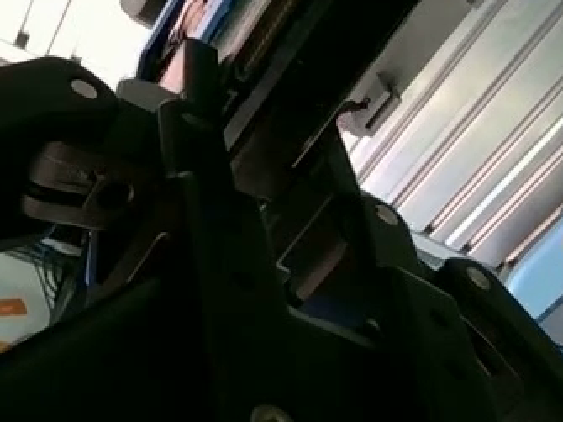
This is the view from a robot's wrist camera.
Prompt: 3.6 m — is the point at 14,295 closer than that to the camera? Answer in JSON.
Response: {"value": true}

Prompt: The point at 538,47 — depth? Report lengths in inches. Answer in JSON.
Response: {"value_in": 18.8}

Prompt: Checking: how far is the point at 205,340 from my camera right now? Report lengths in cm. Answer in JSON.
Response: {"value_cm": 7.4}

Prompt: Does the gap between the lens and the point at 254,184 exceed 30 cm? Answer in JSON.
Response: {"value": false}

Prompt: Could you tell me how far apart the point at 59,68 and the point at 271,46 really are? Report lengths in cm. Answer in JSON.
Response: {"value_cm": 4.6}

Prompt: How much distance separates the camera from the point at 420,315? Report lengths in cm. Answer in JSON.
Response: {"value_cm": 9.7}

